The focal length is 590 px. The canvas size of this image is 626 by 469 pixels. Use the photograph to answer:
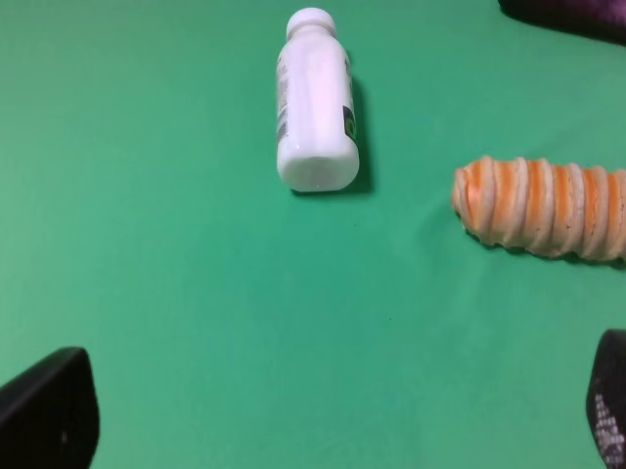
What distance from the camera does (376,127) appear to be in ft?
1.125

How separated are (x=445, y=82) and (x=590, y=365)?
179 millimetres

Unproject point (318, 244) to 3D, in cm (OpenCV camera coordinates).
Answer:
(0.0, 0.3, 30.9)

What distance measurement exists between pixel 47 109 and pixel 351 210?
186 mm

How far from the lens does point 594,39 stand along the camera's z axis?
375 millimetres

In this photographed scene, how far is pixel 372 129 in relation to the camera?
34.3cm

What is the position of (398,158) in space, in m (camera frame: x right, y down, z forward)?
(0.045, -0.045, 0.334)

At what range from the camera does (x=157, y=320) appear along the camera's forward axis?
0.289 metres

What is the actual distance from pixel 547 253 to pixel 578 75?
129 mm

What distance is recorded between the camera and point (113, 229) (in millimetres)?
312

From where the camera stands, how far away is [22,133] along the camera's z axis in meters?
0.338

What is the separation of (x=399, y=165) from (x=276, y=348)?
0.123 metres

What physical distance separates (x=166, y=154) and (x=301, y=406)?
15.9 cm

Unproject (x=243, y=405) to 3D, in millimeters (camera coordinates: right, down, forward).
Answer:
(-34, 76, 272)

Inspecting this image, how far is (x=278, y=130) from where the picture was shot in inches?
12.18

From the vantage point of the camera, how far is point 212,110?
348mm

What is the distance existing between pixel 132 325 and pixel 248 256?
0.066 metres

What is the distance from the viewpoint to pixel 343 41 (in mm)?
373
